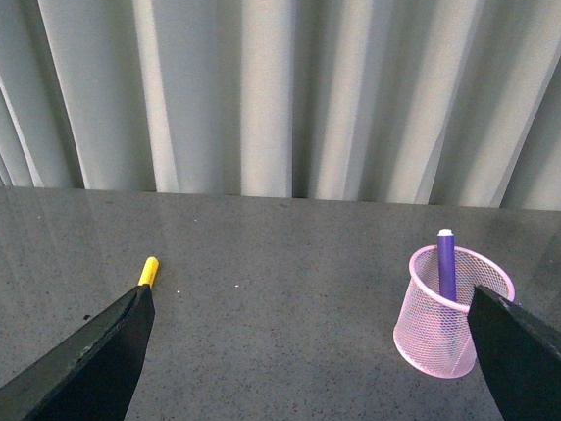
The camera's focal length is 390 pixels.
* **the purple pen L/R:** Right
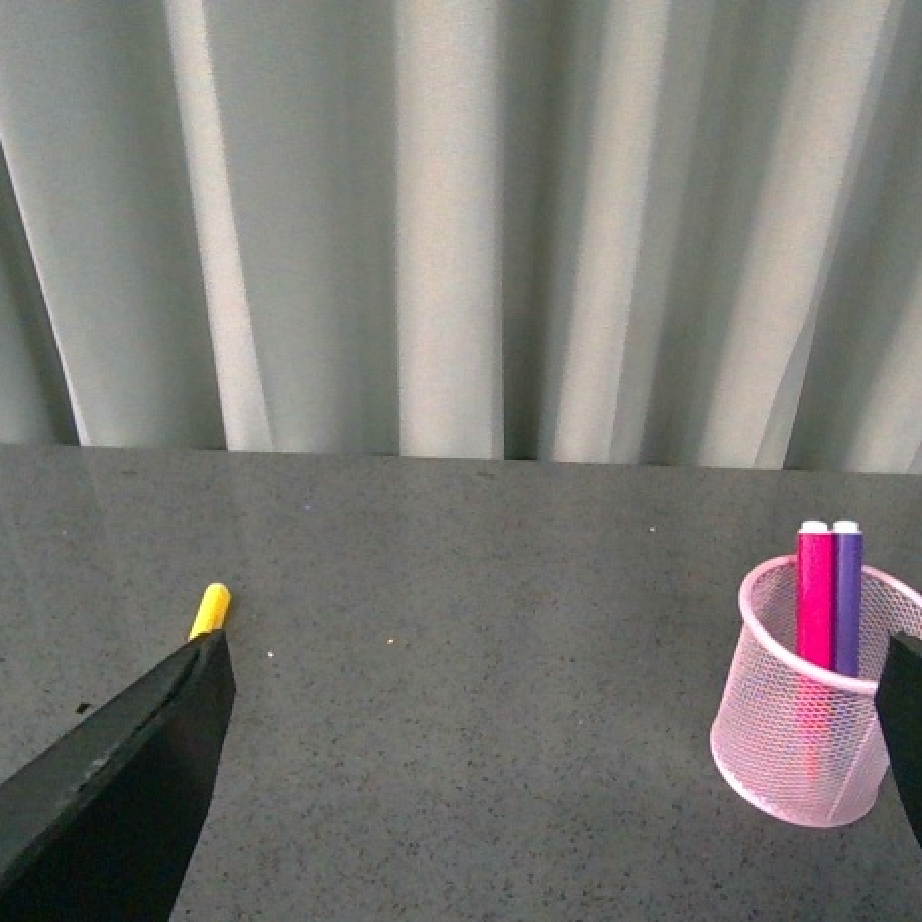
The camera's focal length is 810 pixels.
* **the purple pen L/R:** Right
